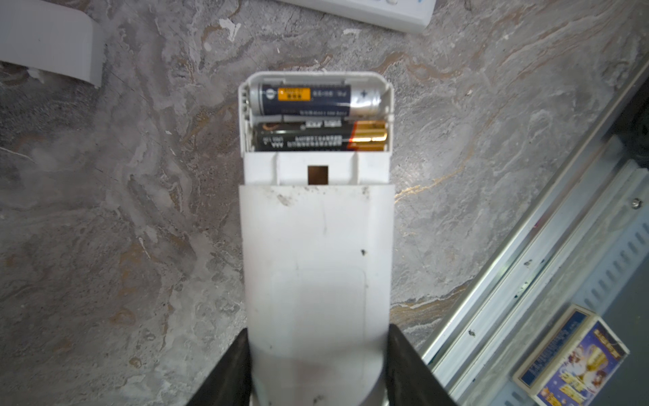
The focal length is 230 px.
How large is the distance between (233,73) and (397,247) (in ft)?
0.560

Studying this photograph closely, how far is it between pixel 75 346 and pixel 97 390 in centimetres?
3.6

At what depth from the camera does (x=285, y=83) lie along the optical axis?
0.250 ft

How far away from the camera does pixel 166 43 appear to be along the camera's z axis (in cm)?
14.7

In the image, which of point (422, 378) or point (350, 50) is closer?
point (422, 378)

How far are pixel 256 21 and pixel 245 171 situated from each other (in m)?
0.131

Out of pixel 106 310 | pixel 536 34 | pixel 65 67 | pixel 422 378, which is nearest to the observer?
pixel 422 378

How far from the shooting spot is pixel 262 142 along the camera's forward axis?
76 millimetres

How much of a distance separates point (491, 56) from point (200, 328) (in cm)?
29.8

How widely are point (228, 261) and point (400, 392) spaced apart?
5.23 inches

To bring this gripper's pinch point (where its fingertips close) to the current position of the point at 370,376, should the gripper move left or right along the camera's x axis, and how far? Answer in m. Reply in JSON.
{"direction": "right", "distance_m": 0.021}

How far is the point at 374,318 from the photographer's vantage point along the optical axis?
80 millimetres

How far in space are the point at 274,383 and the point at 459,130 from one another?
0.202 m

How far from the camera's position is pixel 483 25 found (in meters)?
0.175

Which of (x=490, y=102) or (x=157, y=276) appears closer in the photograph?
(x=157, y=276)

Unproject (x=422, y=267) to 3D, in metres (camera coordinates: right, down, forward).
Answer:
(0.088, 0.045, 0.191)

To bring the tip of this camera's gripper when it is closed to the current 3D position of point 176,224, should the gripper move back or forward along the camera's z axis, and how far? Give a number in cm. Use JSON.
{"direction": "forward", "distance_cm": 6.6}

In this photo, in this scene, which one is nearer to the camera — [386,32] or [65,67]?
[65,67]

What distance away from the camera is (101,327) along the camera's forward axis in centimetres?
16.1

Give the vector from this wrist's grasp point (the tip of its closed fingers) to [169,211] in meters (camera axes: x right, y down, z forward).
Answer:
(-0.102, -0.050, 0.064)

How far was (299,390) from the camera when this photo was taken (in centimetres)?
8.3

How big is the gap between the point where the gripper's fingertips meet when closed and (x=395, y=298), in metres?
0.119

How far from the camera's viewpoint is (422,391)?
0.204ft

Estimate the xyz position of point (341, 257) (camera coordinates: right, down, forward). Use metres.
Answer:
(0.008, 0.015, 0.076)

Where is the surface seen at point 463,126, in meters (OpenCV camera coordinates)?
(0.117, -0.062, 0.182)

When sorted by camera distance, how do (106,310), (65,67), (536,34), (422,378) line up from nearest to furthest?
(422,378)
(65,67)
(106,310)
(536,34)

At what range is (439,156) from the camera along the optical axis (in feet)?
0.598
